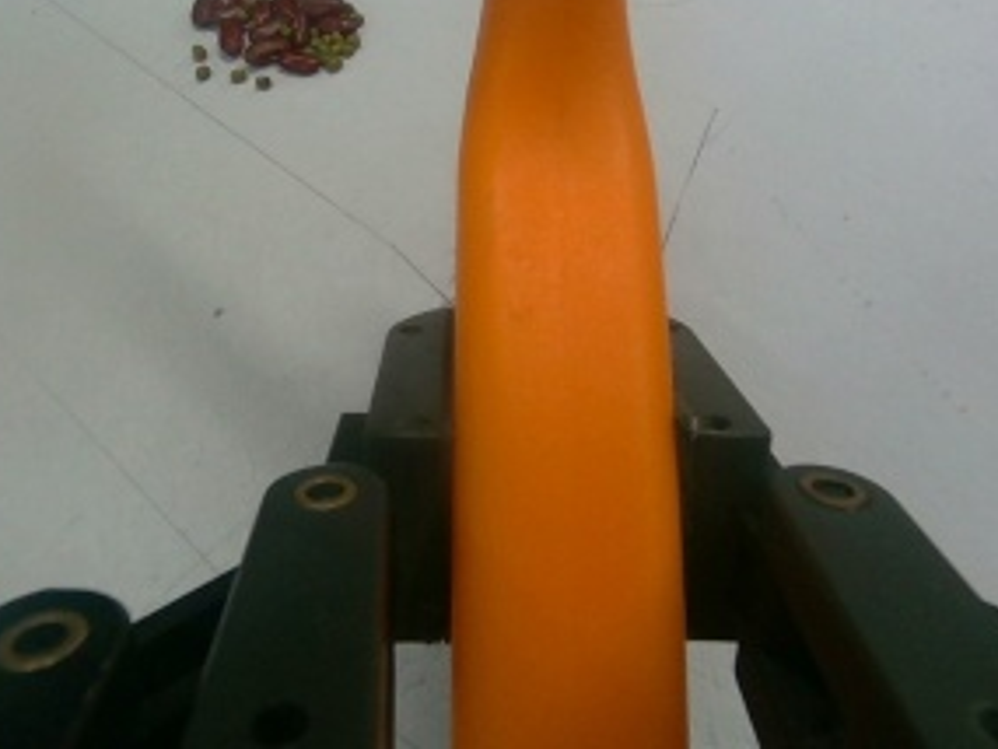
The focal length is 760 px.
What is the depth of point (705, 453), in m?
0.077
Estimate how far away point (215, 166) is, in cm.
23.6
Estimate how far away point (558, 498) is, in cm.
7.4
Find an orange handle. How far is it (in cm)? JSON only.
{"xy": [565, 628], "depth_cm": 7.0}
